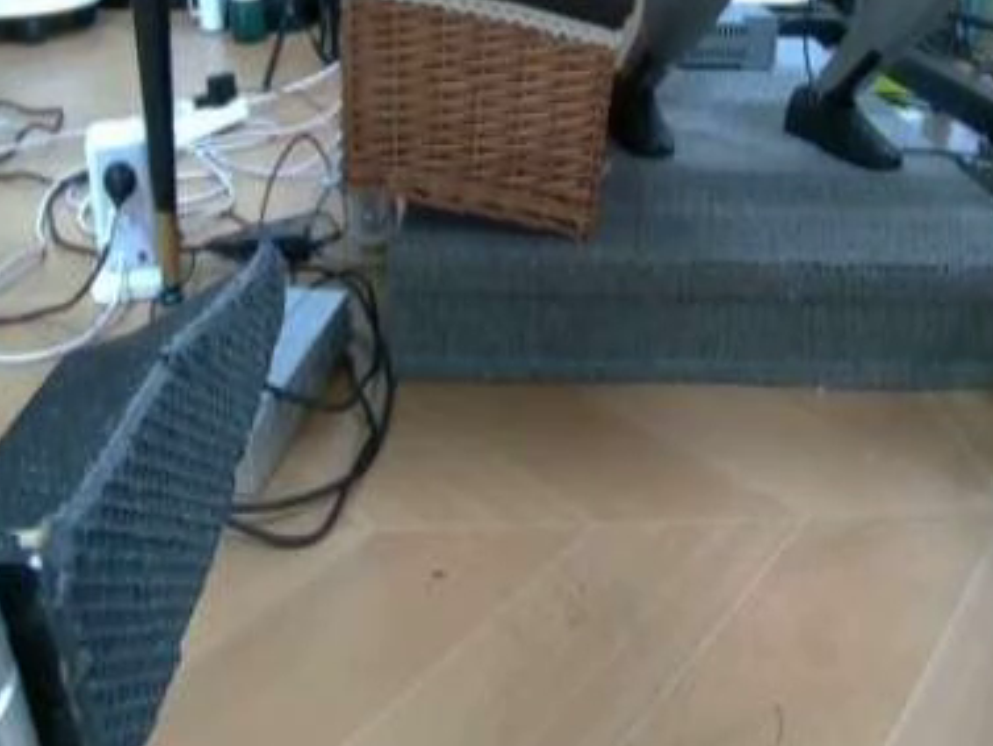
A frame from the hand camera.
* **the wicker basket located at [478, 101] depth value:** 36 in
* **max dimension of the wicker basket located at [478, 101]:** 11 in
